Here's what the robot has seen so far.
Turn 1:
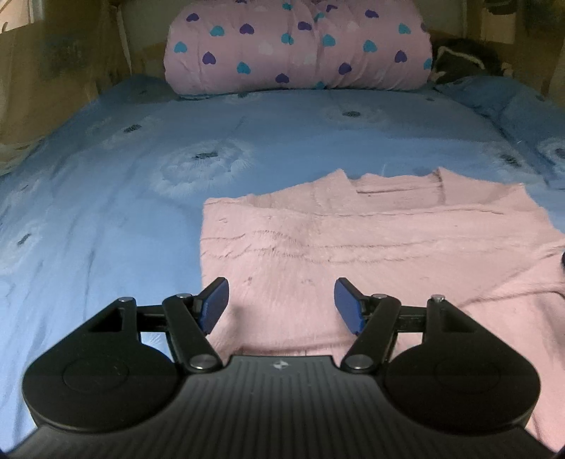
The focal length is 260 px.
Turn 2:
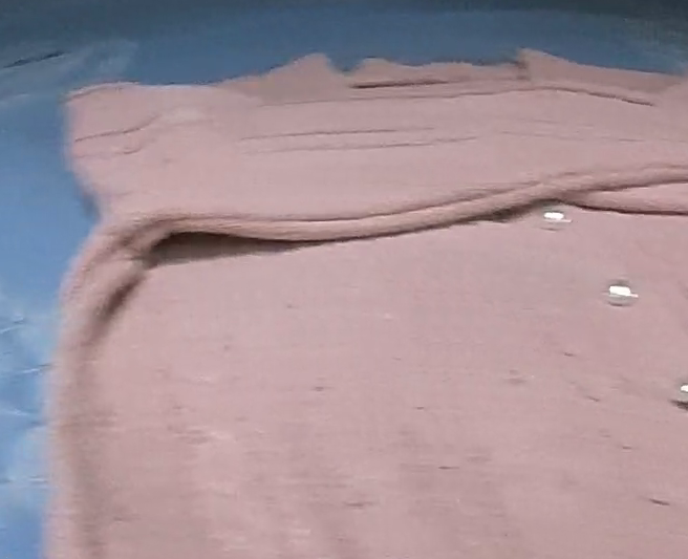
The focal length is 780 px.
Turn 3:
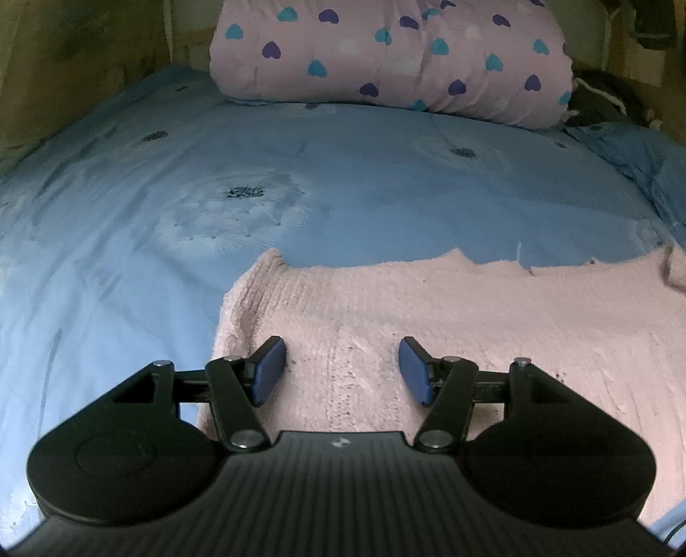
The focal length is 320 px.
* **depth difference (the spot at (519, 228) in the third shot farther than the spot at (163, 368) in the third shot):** 20.5 cm
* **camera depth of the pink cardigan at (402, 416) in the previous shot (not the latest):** 24.1 cm
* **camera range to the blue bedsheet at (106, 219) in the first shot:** 31.9 cm
